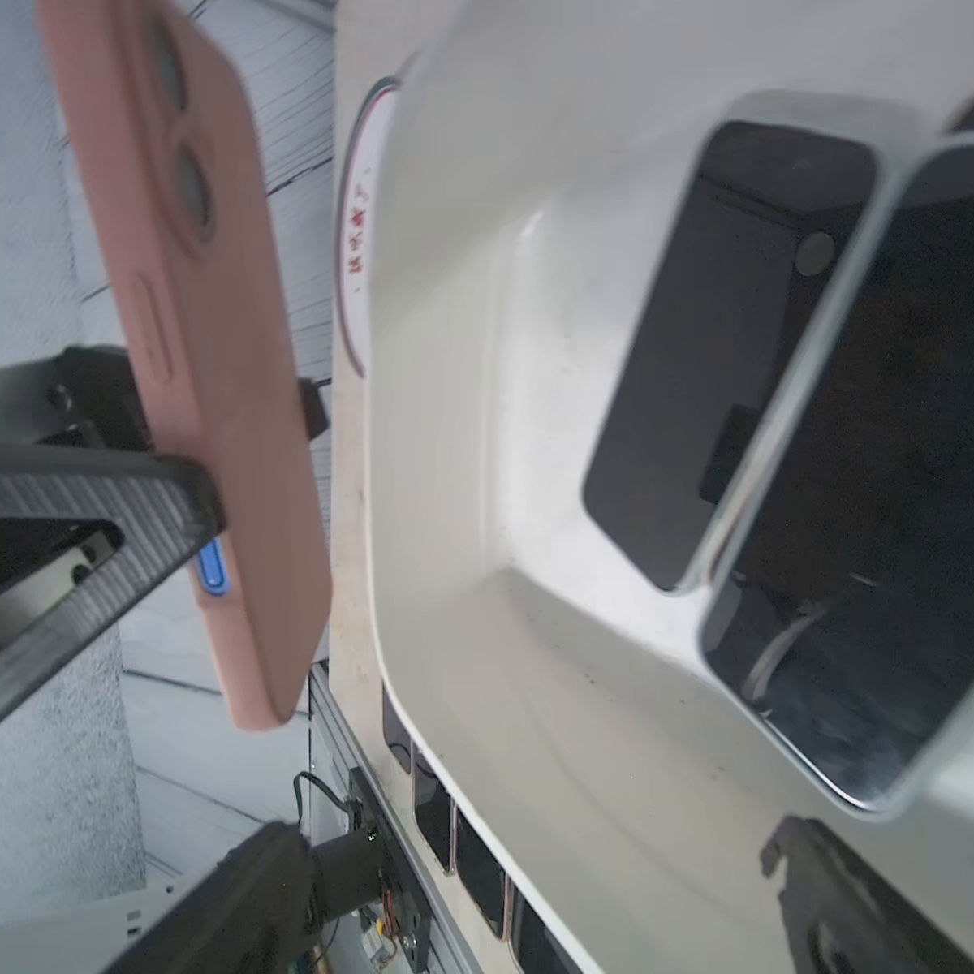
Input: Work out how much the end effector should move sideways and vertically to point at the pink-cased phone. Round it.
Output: Left by 7 cm and up by 11 cm.
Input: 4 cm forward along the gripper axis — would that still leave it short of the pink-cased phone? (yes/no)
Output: Yes.
